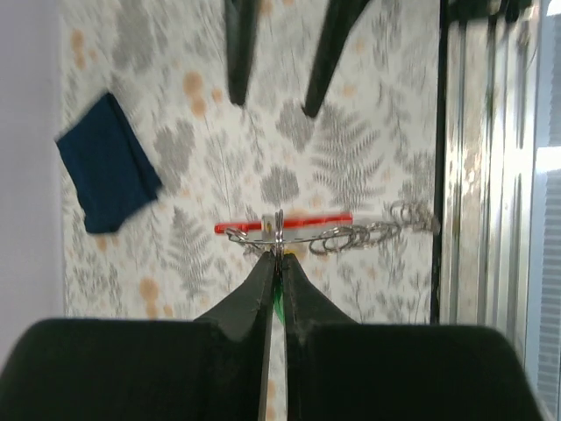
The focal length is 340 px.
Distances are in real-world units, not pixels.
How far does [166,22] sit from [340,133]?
366 millimetres

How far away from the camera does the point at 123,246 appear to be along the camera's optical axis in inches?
24.90

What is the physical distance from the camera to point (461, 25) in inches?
15.47

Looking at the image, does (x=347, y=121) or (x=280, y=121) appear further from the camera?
(x=280, y=121)

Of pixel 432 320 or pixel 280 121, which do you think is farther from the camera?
pixel 280 121

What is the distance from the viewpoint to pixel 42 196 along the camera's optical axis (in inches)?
27.01

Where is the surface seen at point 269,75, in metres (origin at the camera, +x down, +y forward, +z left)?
(-0.203, 0.496, 0.019)

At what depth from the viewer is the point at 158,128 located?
0.585m

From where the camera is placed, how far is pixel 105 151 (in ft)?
1.989

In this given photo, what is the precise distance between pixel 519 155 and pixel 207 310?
483 millimetres

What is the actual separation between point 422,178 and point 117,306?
580mm

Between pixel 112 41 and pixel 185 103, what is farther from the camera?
pixel 112 41

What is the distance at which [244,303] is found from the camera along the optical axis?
0.089 meters

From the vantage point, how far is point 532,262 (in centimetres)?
37.6

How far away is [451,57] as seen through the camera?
1.314 feet

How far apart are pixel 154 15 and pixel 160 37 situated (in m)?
0.042

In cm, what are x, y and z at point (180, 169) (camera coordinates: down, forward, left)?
(-7.6, 57.0, 17.1)
